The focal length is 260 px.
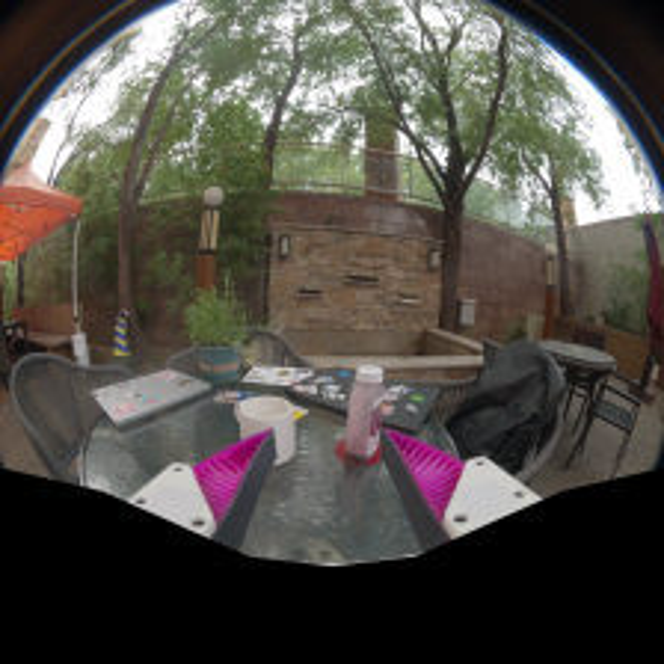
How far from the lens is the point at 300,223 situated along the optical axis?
3325 mm

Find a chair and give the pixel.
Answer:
[511, 407]

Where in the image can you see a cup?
[271,422]

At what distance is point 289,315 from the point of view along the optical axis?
353.4cm

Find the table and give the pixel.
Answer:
(312, 505)

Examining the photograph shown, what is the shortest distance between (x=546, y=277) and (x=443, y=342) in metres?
3.23

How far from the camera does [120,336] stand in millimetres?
2497

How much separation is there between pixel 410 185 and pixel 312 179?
1489 millimetres

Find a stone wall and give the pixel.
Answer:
(357,268)

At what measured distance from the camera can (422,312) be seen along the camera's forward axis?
3750 millimetres

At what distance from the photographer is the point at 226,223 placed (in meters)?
2.81

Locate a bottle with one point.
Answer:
[363,413]

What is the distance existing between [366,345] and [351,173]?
8.255 ft

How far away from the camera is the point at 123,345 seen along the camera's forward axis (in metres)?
2.52

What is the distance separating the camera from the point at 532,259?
3.75m

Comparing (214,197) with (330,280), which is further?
(330,280)

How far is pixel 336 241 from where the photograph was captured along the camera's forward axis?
3451 millimetres

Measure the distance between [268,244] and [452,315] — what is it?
2.90m

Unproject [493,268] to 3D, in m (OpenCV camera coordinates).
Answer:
(2.703, -1.053, 3.682)

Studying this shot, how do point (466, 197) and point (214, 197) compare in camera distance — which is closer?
point (214, 197)

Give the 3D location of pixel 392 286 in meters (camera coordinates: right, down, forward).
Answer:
(0.853, -0.643, 3.643)
